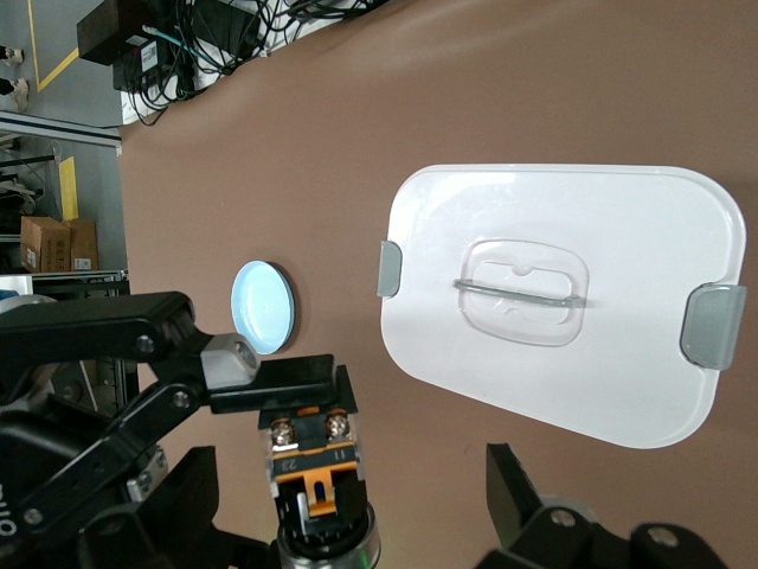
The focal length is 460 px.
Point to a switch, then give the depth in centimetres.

(314, 455), 12.6 centimeters

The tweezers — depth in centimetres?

not in this picture

